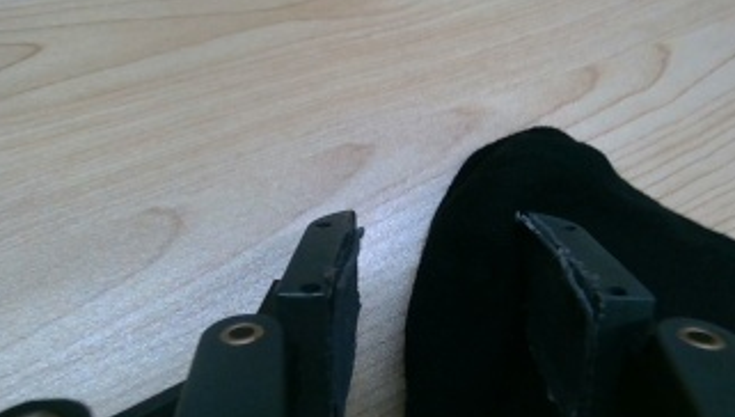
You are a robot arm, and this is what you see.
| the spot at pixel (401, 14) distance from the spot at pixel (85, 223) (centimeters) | 10.8 |
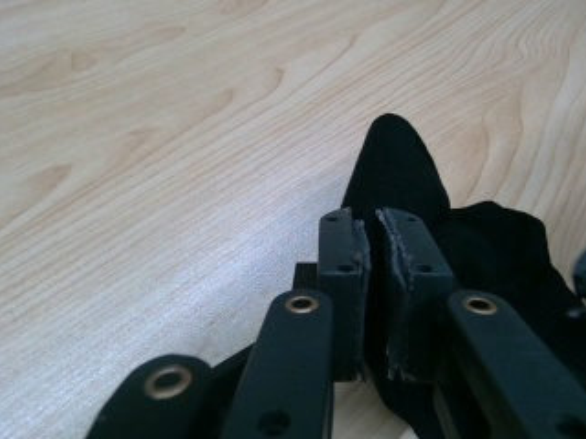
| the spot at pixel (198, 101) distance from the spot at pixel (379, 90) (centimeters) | 9.9 |
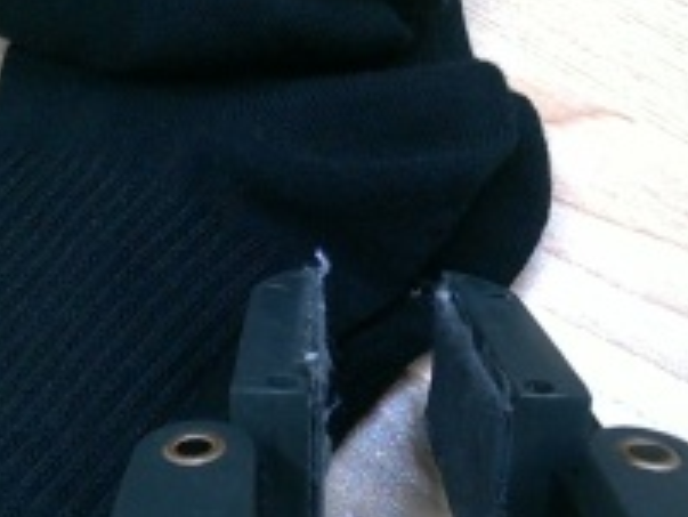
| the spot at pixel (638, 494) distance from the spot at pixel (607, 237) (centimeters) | 7.1 |
